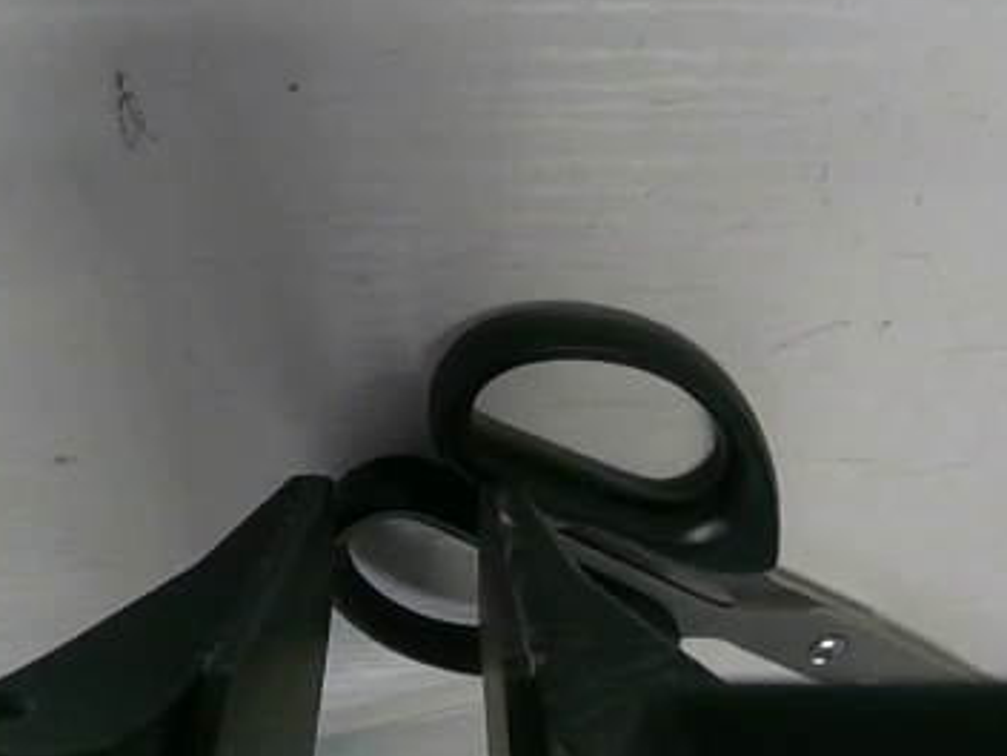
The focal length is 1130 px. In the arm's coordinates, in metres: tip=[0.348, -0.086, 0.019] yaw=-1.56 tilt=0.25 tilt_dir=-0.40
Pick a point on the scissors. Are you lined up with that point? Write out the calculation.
Scissors: at (679, 545)
Spot straight below the gripper: (401, 470)
Gap right in the image ~ 0.040 m
Gap up in the image ~ -0.015 m
Image right, in the arm's axes = (cos(yaw), sin(yaw)) = (cos(-1.56), sin(-1.56)) = (0.011, -1.000)
Image up, in the arm's axes = (-sin(yaw), cos(yaw)) = (1.000, 0.011)
Move = gap right * image right + gap up * image up = 0.040 * (0.011, -1.000) + (-0.015) * (1.000, 0.011) = (-0.015, -0.040) m
New position = tip + move = (0.348, -0.086) + (-0.015, -0.040) = (0.333, -0.126) m
Distance to move = sqrt((-0.015)**2 + (-0.040)**2) = 0.043 m
Lined up (within 0.02 m)? 0.043 >= 0.02, so no
